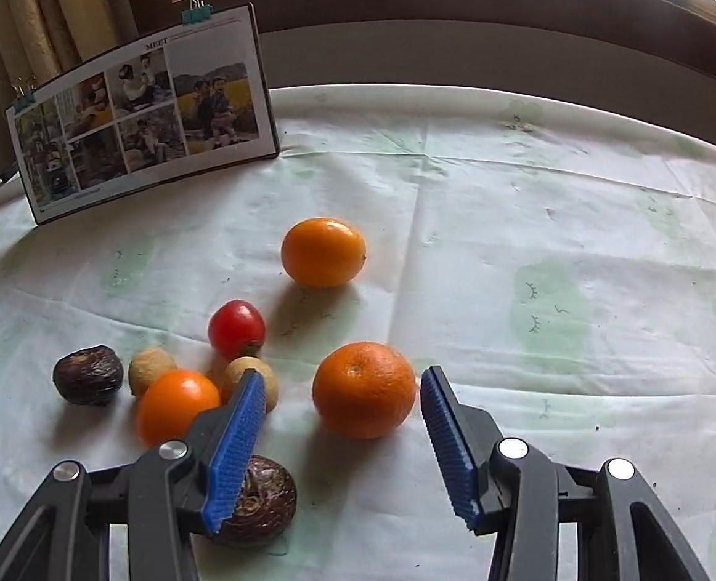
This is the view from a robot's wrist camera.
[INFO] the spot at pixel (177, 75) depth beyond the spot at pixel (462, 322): 82 mm
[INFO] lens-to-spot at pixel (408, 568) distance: 111 mm
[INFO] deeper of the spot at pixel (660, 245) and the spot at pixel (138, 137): the spot at pixel (138, 137)
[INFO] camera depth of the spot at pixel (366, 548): 118 mm
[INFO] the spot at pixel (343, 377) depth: 136 mm
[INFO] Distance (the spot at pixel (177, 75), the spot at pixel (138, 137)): 69 mm
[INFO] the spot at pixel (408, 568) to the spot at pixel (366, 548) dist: 18 mm
